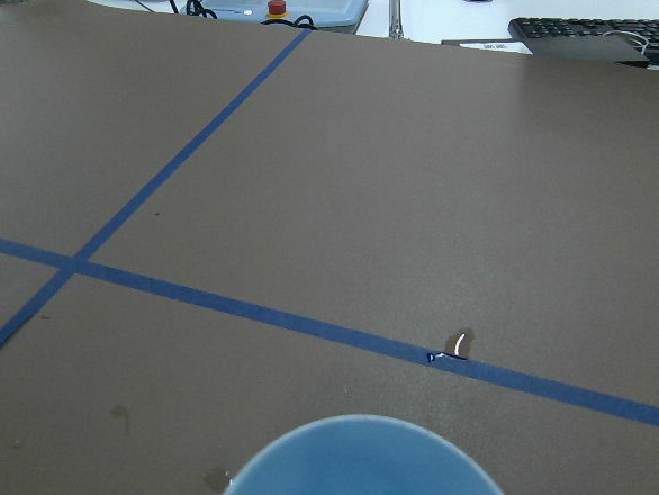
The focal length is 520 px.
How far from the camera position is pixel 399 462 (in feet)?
0.471

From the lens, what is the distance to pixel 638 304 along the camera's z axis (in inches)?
11.02

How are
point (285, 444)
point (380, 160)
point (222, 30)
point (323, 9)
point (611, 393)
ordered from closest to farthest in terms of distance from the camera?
point (285, 444) → point (611, 393) → point (380, 160) → point (222, 30) → point (323, 9)

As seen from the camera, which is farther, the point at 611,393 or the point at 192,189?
the point at 192,189

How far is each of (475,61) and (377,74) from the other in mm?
102

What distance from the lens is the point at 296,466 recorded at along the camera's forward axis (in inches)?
5.51

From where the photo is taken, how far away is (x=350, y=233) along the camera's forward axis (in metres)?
0.321

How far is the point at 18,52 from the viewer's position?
0.535 meters

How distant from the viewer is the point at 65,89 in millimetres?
470

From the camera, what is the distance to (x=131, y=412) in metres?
0.231

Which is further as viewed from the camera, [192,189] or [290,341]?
[192,189]

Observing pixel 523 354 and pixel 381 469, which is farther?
pixel 523 354

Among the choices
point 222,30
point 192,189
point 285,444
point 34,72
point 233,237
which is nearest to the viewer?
point 285,444

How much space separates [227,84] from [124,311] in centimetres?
27.2

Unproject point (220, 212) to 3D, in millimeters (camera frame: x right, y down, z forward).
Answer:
(-71, -23, 336)

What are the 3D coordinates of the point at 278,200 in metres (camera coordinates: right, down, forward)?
(-0.034, -0.031, 0.345)

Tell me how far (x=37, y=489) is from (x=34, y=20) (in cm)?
58.9

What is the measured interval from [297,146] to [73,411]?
0.240 m

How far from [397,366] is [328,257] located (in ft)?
0.269

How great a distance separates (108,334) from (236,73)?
313 mm

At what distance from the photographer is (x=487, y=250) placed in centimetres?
31.1

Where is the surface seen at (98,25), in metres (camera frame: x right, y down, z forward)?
(-0.269, -0.258, 0.592)

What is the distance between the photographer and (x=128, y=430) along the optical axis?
0.224 meters
